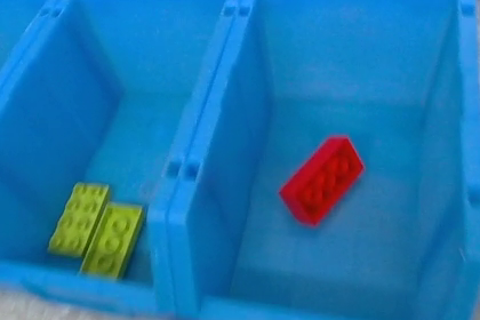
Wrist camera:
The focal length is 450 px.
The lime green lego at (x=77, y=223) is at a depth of 0.358 m.
